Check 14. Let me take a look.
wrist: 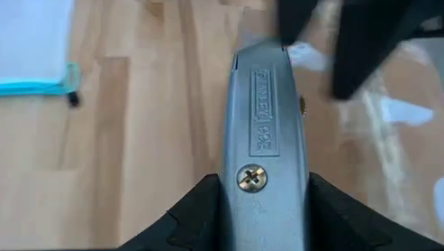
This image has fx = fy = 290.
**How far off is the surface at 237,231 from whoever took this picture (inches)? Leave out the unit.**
3.3

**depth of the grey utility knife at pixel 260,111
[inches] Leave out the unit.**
4.3

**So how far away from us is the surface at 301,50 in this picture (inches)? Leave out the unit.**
17.5

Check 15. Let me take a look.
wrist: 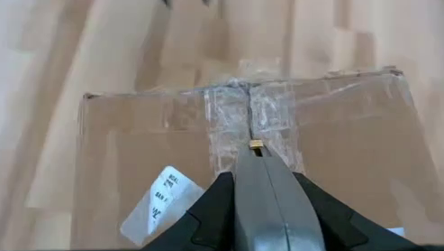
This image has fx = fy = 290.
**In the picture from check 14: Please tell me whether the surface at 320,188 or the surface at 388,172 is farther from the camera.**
surface at 388,172

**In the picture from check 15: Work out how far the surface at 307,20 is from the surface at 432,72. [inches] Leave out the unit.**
5.3

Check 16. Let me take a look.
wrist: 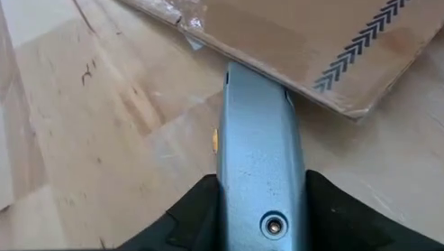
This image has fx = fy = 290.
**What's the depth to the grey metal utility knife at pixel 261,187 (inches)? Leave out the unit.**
3.3

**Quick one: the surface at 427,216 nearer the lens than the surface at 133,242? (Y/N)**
N.

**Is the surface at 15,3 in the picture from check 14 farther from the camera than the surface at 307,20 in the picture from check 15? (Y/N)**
Y.

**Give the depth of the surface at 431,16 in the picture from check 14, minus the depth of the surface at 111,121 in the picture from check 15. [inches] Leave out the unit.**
-5.6

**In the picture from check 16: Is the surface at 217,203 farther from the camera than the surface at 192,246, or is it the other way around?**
surface at 217,203

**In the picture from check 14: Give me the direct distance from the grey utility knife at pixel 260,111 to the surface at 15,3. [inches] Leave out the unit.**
18.3

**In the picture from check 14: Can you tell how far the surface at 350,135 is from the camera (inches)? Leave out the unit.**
13.8

